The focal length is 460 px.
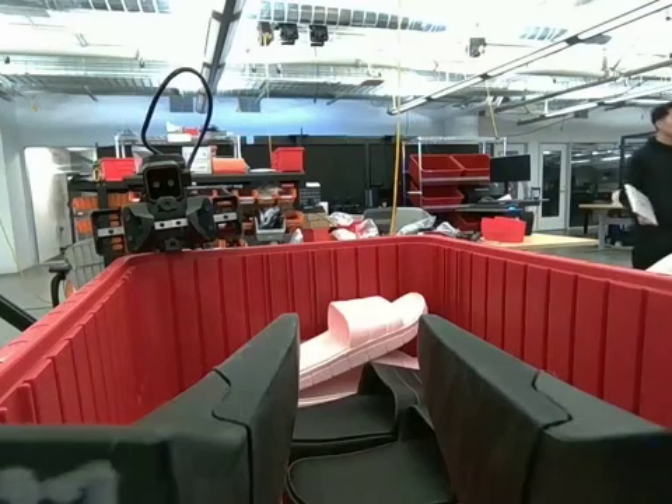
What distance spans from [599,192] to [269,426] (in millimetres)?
7085

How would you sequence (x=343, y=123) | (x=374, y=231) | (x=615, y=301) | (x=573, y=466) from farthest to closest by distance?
(x=343, y=123) → (x=374, y=231) → (x=615, y=301) → (x=573, y=466)

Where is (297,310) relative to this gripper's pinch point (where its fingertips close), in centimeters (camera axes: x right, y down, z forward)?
(-5.8, 6.0, 50.8)

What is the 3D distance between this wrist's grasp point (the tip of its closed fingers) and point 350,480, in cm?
33.3

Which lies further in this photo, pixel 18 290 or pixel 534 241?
pixel 18 290

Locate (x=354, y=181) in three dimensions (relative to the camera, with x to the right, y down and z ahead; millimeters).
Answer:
(181, -705, 4555)

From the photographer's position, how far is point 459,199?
15.742 ft

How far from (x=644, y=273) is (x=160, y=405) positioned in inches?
20.68

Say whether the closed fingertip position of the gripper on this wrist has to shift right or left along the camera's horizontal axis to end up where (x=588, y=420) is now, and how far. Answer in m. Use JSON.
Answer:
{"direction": "right", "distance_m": 0.027}

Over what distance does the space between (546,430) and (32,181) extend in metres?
6.465

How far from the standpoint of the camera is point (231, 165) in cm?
227.5

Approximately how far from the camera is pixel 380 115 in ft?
18.673

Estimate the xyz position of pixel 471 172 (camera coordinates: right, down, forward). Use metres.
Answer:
(1.391, -0.819, 4.773)

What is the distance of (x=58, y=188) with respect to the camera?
17.723 feet

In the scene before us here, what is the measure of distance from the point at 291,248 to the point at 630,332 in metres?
0.386

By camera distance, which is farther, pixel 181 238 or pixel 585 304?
pixel 181 238

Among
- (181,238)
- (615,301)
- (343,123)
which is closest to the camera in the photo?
(615,301)

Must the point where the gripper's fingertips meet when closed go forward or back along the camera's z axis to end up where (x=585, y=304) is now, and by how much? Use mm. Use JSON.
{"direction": "forward", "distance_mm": 288}

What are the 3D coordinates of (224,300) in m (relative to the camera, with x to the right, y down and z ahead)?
(-0.147, 0.063, 0.588)

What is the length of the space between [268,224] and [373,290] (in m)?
1.685

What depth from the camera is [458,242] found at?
59.2 centimetres

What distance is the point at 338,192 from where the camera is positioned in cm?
450.8

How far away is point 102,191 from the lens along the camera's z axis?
2.517 m

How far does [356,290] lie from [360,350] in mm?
143

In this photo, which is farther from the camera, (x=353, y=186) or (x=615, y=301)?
(x=353, y=186)

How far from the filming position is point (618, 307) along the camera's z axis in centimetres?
36.8

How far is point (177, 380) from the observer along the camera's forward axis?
577 millimetres
